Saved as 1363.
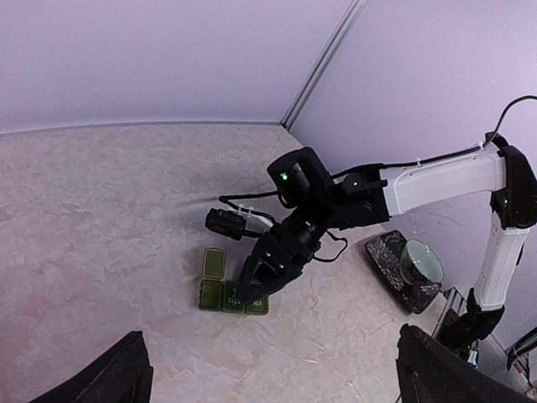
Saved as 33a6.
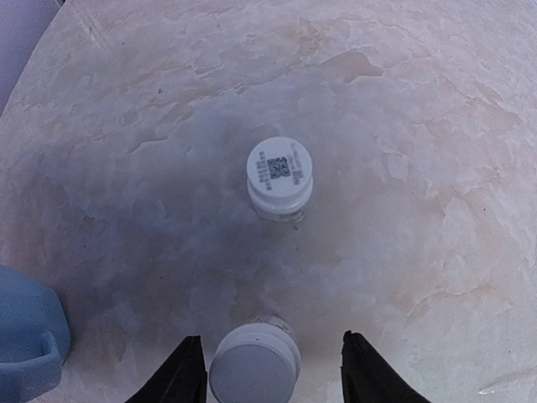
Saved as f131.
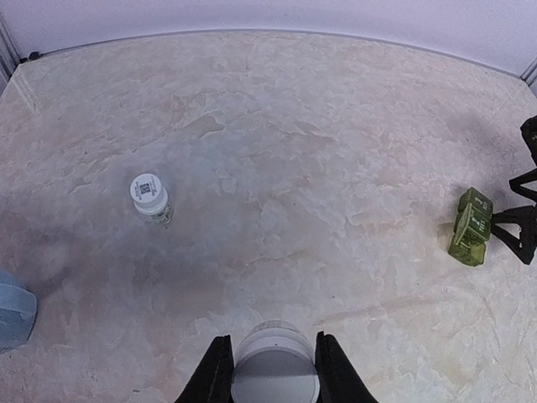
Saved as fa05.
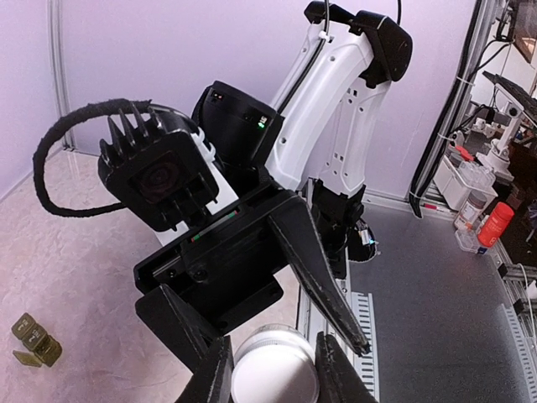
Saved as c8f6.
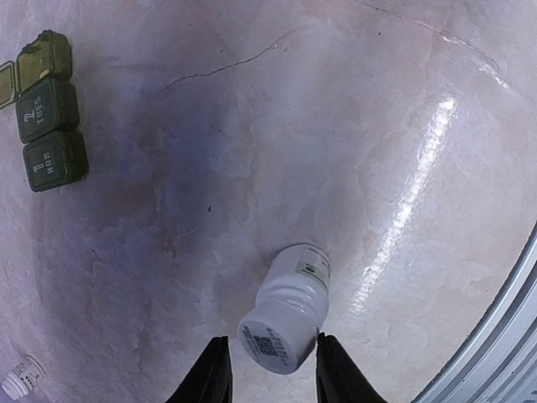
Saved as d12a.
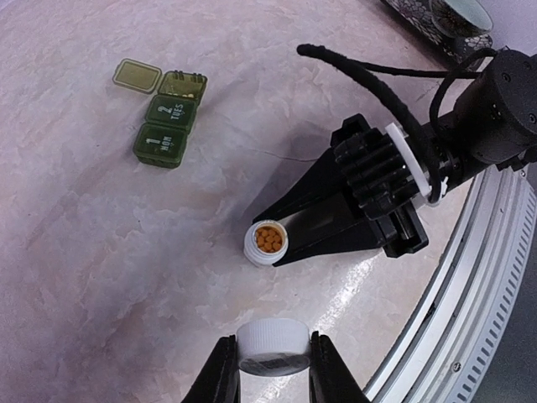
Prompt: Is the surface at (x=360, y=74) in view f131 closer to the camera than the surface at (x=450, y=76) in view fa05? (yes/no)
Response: yes

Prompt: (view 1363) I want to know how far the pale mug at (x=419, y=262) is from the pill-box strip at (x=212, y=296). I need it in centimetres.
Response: 45 centimeters

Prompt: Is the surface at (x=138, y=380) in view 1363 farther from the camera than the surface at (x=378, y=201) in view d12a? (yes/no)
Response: no

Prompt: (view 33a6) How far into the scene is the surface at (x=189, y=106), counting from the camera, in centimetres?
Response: 18 centimeters

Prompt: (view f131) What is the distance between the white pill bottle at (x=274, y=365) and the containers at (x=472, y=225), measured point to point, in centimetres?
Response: 27 centimeters

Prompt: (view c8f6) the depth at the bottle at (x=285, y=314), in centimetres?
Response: 9 centimeters

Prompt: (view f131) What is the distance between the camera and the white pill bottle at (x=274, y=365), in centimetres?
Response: 8 centimeters

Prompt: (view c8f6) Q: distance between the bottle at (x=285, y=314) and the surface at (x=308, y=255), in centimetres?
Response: 4 centimeters

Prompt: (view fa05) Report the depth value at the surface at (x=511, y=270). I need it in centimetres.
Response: 54 centimeters

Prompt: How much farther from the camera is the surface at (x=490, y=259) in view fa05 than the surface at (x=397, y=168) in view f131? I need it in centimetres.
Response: 28 centimeters

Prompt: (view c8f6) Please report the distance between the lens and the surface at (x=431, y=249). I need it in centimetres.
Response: 13 centimeters

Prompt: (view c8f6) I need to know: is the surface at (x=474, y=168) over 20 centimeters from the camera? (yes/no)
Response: no

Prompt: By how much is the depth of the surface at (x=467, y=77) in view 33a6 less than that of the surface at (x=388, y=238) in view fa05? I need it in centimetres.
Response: 43 centimeters

